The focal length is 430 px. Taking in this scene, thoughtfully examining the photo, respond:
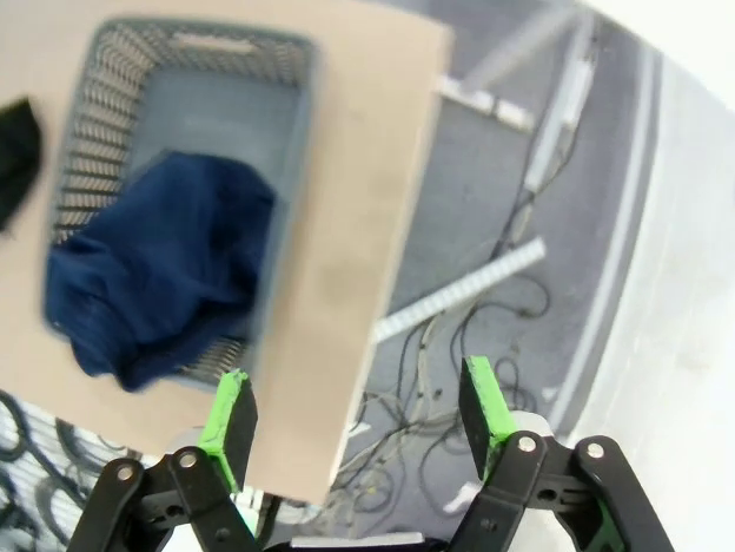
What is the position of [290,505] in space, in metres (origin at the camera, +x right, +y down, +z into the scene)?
(-0.295, 0.872, 1.470)

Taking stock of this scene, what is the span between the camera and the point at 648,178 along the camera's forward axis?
53.01 inches

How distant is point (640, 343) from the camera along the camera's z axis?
1.237 metres

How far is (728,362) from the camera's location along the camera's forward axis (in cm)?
83.6

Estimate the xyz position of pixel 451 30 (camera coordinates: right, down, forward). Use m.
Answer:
(0.286, -0.840, 1.293)

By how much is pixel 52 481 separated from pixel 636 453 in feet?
5.084

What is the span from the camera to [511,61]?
0.934 meters

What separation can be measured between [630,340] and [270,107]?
54.55 inches

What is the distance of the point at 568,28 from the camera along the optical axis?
1314 mm

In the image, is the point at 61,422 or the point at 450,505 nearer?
the point at 61,422

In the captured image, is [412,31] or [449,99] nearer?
[412,31]

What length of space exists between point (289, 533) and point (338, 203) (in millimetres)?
1534

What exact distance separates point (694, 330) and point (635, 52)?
3.707ft

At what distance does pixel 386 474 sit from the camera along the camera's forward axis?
1.487m

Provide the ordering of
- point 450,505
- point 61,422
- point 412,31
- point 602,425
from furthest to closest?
point 450,505 → point 602,425 → point 61,422 → point 412,31

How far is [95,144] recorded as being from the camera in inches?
14.04

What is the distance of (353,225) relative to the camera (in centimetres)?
45.7

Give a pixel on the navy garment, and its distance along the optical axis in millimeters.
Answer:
(157, 267), 340 millimeters
